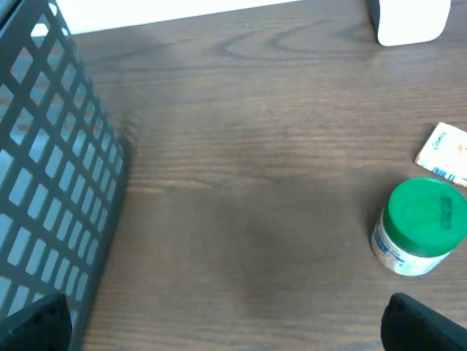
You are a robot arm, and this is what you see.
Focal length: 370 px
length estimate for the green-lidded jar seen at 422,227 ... 0.10 meters.
